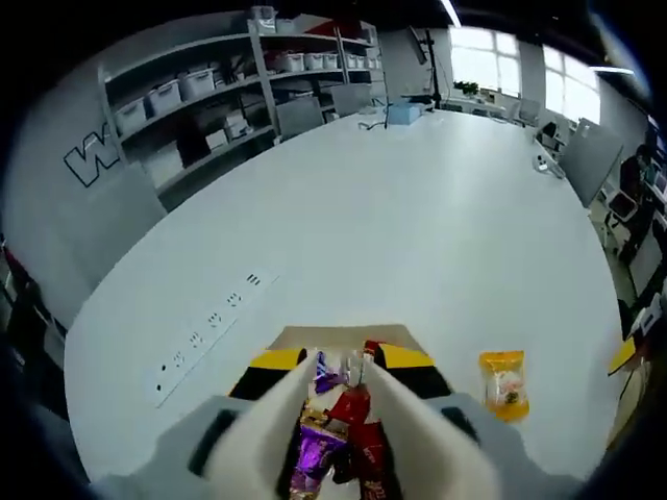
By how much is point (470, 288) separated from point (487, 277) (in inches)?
1.26

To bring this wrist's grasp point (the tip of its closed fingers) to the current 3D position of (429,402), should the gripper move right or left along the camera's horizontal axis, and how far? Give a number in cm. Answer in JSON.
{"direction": "right", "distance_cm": 3.3}

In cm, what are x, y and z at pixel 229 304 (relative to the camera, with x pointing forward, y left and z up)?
(27.2, 14.9, -7.4)

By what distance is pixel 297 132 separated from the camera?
1.954 m

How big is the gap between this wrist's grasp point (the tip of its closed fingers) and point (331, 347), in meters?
0.088

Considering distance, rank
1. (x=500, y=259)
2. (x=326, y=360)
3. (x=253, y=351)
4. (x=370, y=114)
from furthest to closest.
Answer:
1. (x=370, y=114)
2. (x=500, y=259)
3. (x=253, y=351)
4. (x=326, y=360)

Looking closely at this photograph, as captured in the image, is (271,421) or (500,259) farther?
(500,259)

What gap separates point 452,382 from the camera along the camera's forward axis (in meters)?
0.158

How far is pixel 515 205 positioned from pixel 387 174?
0.971 feet

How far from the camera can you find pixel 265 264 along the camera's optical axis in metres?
0.322

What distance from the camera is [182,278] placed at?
331 mm

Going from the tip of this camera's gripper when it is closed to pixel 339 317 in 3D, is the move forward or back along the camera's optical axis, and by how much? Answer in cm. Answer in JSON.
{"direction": "forward", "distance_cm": 11.4}

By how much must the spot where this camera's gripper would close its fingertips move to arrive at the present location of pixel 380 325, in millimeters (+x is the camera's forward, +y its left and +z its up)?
(61, -41, -16)

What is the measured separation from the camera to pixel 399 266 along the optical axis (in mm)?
277

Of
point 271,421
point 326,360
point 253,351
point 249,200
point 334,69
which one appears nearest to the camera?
point 271,421

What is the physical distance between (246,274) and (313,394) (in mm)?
207

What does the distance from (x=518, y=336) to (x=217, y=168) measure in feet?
7.933

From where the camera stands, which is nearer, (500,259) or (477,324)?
(477,324)

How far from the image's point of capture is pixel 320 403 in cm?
16.4

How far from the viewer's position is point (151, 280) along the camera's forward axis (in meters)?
0.347

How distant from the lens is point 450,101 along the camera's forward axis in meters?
2.093

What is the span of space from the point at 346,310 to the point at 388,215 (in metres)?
0.190

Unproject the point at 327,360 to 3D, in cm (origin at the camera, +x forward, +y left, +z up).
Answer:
(19.3, 1.0, -10.6)

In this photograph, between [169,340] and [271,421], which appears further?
[169,340]

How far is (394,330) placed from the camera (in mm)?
183

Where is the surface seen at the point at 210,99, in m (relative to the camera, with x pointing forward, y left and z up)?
(1.425, 1.191, 1.412)
